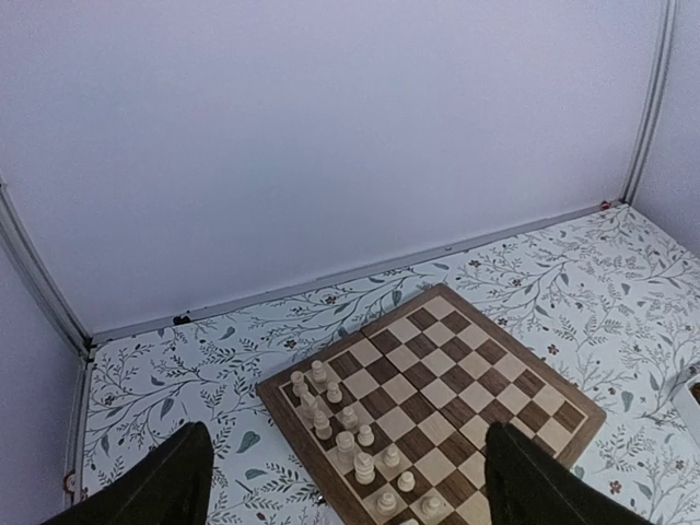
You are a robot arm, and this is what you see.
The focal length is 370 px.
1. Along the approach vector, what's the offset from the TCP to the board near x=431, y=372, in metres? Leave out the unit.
0.241
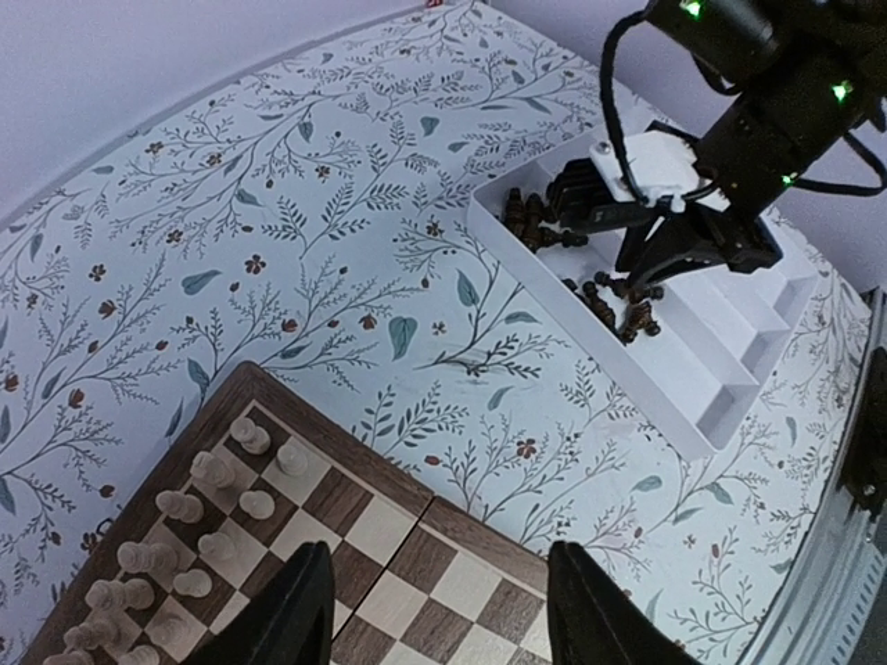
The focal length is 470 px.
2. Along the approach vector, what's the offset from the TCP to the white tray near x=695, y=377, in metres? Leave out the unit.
0.225
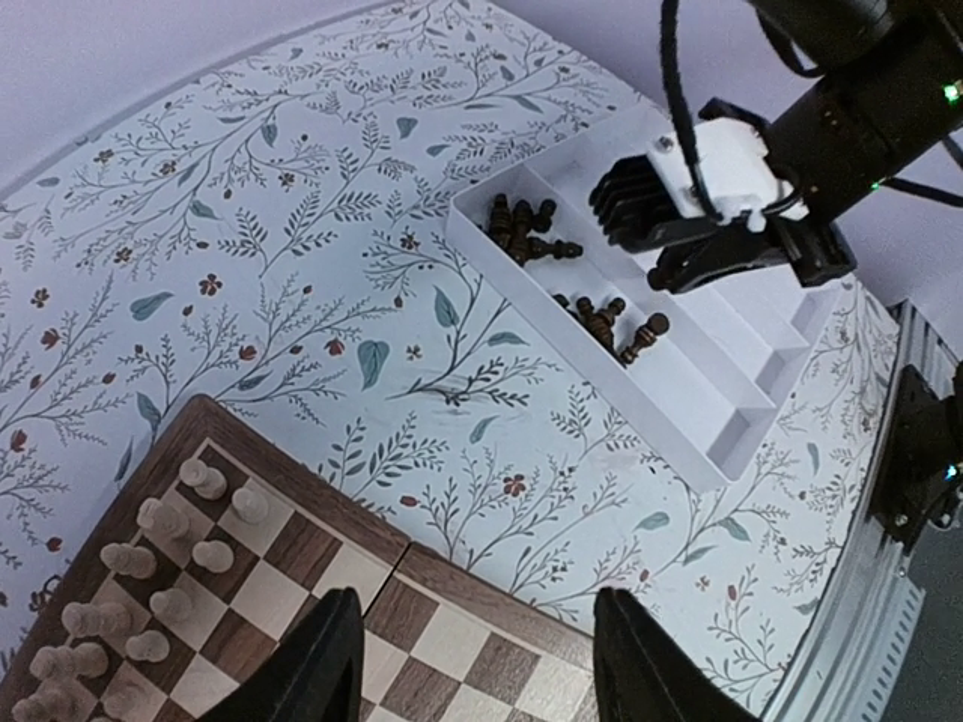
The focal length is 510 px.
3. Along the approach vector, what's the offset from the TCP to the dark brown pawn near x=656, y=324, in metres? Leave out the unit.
0.259
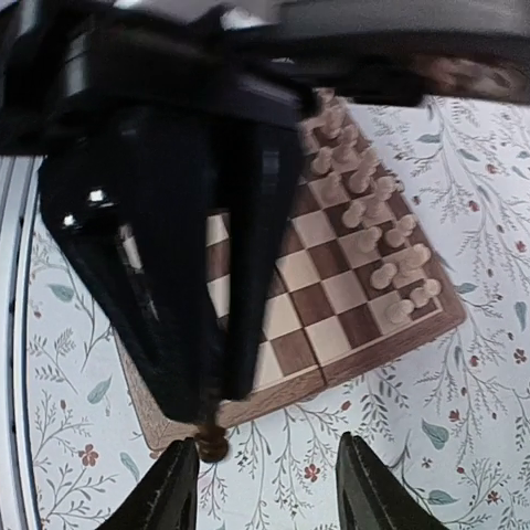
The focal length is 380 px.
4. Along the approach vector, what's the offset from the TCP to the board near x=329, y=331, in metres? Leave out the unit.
0.176
